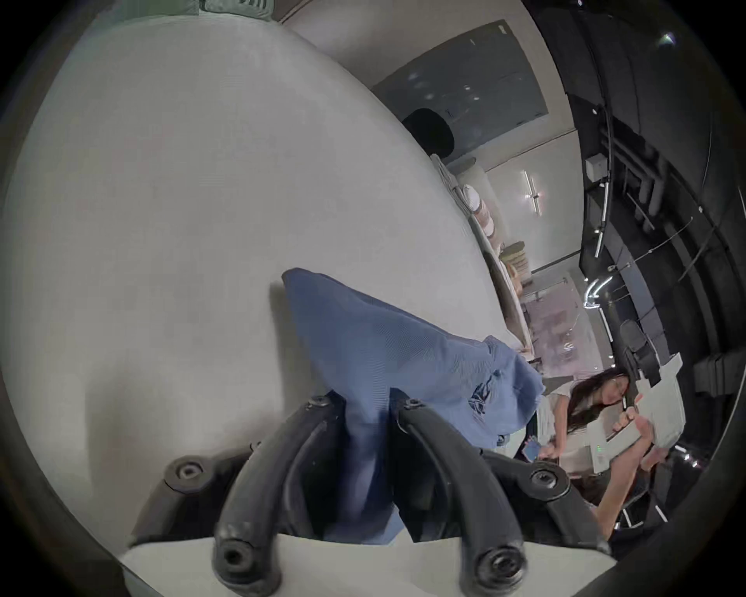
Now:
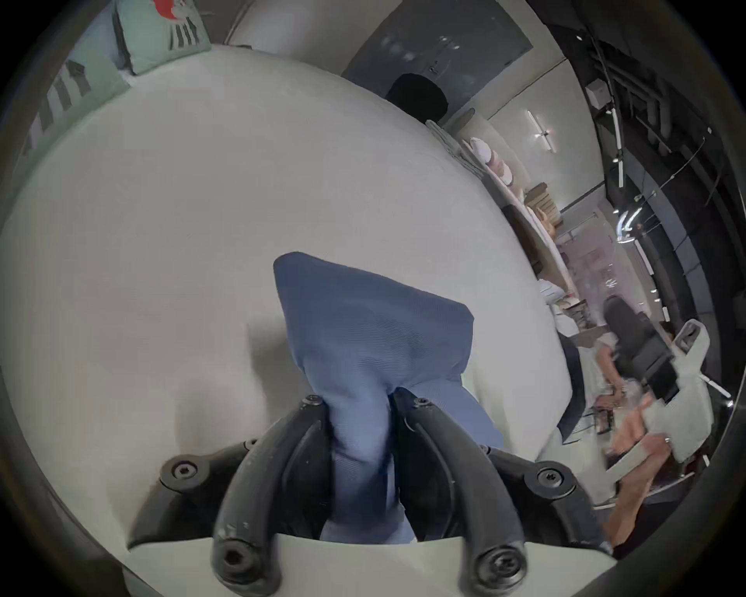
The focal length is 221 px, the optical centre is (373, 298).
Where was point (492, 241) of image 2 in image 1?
[470, 264]
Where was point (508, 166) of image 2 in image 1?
[492, 219]
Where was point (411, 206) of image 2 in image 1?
[406, 195]
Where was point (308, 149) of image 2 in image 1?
[330, 113]
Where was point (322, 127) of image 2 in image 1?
[345, 108]
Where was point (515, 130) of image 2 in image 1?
[508, 186]
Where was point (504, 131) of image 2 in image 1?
[498, 186]
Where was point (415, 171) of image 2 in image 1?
[413, 177]
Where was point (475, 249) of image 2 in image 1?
[455, 259]
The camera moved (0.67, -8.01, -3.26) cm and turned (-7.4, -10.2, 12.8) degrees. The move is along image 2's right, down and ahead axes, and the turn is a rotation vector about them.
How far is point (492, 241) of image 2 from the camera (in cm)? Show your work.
Same point in image 1: (470, 264)
Lens distortion: too large to triangulate
Depth ≈ 54.5 cm
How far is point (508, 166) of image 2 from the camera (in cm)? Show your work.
Same point in image 1: (492, 219)
Lens distortion: too large to triangulate
Depth ≈ 246.1 cm
